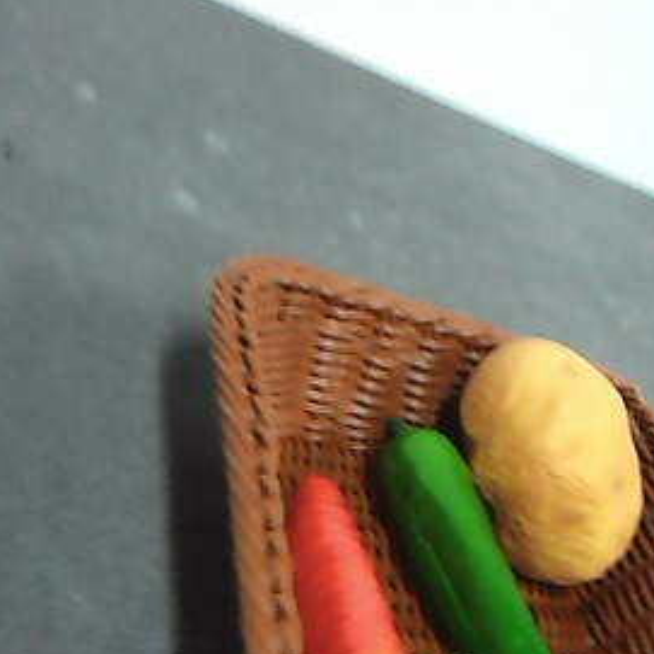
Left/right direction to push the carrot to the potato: right.
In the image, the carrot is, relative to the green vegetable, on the left.
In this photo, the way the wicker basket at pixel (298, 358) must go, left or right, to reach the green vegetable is right.
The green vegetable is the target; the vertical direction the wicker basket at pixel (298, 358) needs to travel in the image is down.
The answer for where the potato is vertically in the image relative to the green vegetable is up.
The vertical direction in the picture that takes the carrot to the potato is up.
